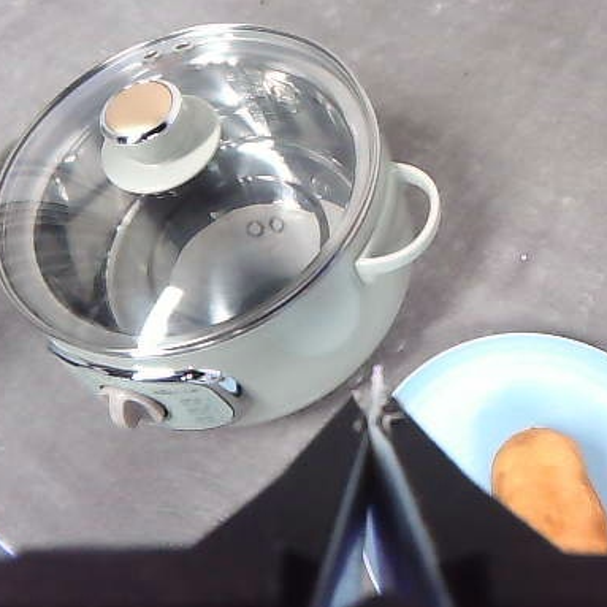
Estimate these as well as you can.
Prompt: how wide the lid is?
Response: 23.1 cm

Prompt: How far does the plate lie from the point of view of this shot?
Response: 46.1 cm

Prompt: distance from the plate at pixel 492,387 to the lid at pixel 195,176?
Response: 22.6 cm

